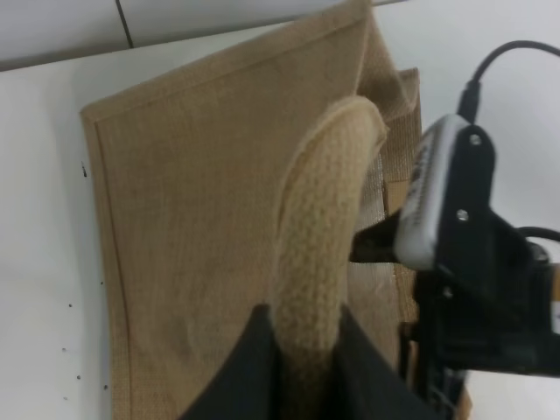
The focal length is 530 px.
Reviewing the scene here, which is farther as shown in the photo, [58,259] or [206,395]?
[58,259]

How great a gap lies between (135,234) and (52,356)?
12.5 centimetres

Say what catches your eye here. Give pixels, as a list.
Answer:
- handle (322, 236)

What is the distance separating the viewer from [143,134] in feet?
1.414

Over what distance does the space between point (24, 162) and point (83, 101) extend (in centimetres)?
7.5

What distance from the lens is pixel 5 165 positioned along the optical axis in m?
0.469

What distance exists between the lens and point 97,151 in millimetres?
450

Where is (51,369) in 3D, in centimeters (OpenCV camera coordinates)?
(-19.4, 12.9, 44.4)

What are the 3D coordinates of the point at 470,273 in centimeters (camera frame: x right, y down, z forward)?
(8.1, 2.6, 23.3)

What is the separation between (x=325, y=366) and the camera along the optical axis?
97 millimetres

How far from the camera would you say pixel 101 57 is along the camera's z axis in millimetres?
496

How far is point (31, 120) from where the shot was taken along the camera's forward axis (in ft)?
1.569

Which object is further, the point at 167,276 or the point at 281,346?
the point at 167,276

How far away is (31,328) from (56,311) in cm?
2.3

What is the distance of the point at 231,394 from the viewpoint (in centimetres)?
8.4

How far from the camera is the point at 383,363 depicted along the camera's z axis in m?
0.094

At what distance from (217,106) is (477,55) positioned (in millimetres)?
244
